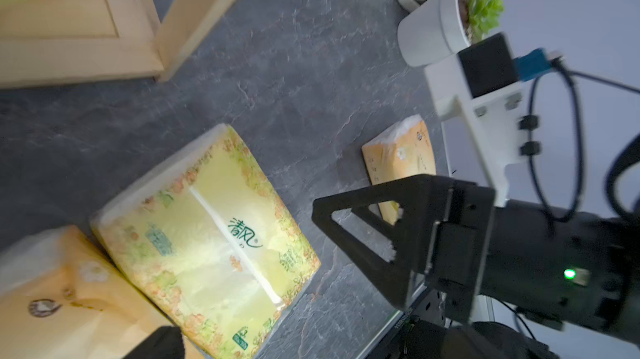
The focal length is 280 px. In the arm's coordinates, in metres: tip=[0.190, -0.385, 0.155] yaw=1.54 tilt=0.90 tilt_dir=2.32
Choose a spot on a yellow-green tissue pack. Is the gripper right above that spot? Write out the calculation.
Yellow-green tissue pack: pixel (201, 235)
Spot straight below the gripper: (202, 289)
Gap right in the image ≈ -0.001 m
Gap up in the image ≈ 0.029 m
Image right, in the arm's axes = (cos(yaw), sin(yaw)) = (cos(1.54), sin(1.54)) = (0.031, 1.000)
Image up, in the arm's axes = (-sin(yaw), cos(yaw)) = (-1.000, 0.031)
Move = gap right × image right + gap up × image up = -0.001 × (0.031, 1.000) + 0.029 × (-1.000, 0.031) = (-0.029, 0.000) m
New position = tip + move = (0.190, -0.385) + (-0.029, 0.000) = (0.161, -0.385) m
Distance to move = √((-0.029)² + 0.000²) = 0.029 m
Lined up (within 0.02 m)? 0.029 ≥ 0.02, so no
